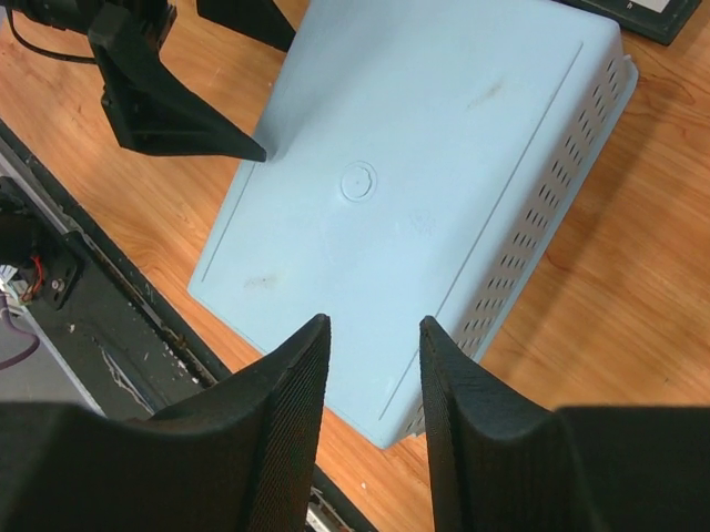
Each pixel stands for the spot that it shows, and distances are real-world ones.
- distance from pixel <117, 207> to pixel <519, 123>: 0.454 m
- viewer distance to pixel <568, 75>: 0.235 m
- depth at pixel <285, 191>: 0.317 m
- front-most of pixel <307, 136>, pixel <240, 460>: Pixel <240, 460>
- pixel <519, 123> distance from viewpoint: 0.245 m
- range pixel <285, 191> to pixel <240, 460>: 0.265 m
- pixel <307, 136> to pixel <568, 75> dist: 0.159 m
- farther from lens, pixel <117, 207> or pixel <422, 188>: Pixel <117, 207>
